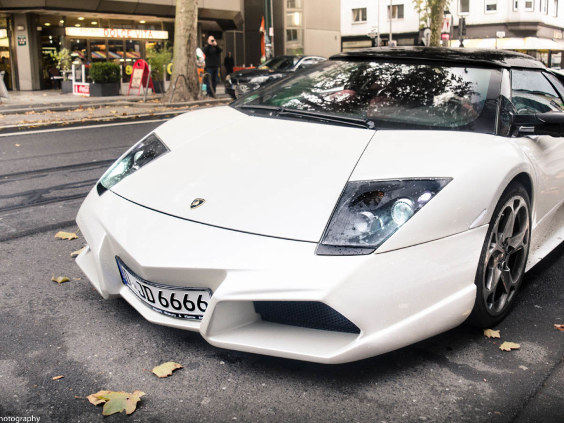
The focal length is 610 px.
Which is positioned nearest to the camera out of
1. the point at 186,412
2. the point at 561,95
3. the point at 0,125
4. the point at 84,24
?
the point at 186,412

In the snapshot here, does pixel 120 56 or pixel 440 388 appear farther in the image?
pixel 120 56

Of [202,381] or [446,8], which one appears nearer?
[202,381]

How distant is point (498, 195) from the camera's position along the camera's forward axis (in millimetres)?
2596

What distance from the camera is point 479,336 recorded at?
108 inches

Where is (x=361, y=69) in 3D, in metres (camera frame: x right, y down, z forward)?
(0.46, -0.82, 3.55)

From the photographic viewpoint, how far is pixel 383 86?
10.7 ft

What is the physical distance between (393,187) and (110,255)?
120cm

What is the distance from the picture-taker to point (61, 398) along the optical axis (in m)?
2.23

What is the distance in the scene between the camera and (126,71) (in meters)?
25.5

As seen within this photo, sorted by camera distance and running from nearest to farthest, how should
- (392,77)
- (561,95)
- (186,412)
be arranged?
(186,412), (392,77), (561,95)

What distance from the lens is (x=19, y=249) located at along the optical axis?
155 inches

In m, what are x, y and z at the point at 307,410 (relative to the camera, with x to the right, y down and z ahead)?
(0.09, 0.70, 2.17)

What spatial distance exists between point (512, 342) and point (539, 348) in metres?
0.11

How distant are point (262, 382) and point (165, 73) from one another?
20677 mm

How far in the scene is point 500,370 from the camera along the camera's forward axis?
2459 mm

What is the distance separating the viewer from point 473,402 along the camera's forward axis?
222 cm

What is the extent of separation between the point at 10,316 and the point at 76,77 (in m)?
19.7

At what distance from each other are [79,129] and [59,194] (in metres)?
5.39

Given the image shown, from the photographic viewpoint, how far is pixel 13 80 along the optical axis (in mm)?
25070

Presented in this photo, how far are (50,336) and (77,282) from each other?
0.67m

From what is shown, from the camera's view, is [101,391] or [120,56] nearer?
[101,391]

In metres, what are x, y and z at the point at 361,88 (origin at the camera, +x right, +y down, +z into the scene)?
(0.43, -0.67, 3.34)
